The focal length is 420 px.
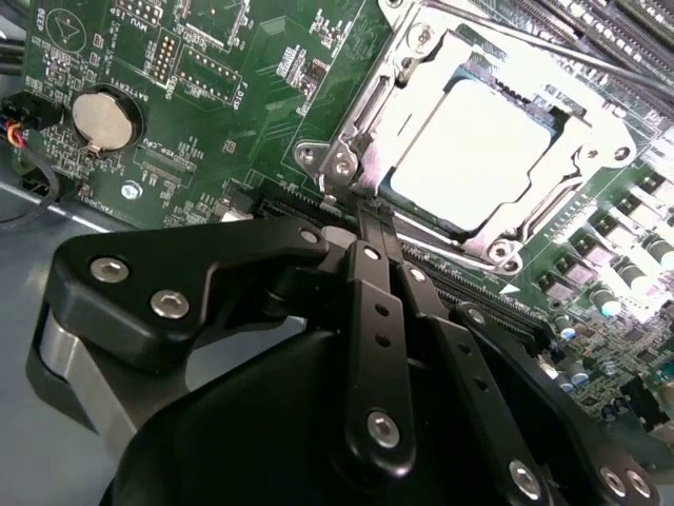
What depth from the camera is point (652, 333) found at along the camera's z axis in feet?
0.618

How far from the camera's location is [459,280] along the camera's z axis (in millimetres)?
176

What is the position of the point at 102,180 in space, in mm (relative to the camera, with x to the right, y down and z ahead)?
(-90, -27, 159)

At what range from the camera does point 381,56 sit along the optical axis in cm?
12.8

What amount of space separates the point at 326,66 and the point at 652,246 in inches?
5.60

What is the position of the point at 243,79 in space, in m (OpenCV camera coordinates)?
(-0.030, -0.056, 0.136)

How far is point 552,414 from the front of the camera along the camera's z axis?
3.54 inches

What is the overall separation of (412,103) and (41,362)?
117mm

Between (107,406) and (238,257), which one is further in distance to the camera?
(238,257)

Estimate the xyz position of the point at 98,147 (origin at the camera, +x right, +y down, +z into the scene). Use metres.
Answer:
(-0.083, -0.036, 0.145)

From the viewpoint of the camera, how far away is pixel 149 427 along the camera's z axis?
57 millimetres

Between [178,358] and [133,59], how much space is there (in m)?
0.110

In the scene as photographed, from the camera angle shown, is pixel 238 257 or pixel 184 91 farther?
pixel 184 91

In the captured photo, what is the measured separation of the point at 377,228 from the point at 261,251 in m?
0.052

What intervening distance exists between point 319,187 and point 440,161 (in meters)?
0.044

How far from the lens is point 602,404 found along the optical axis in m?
0.217

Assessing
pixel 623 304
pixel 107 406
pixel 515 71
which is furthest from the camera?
pixel 623 304

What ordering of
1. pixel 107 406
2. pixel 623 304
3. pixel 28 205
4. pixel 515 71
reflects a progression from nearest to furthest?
1. pixel 107 406
2. pixel 515 71
3. pixel 28 205
4. pixel 623 304

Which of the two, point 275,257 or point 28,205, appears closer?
point 275,257

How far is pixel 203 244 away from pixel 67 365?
0.034m

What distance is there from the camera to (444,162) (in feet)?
0.459

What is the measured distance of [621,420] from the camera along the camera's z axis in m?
0.214

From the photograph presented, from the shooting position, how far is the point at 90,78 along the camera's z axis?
13.8 centimetres
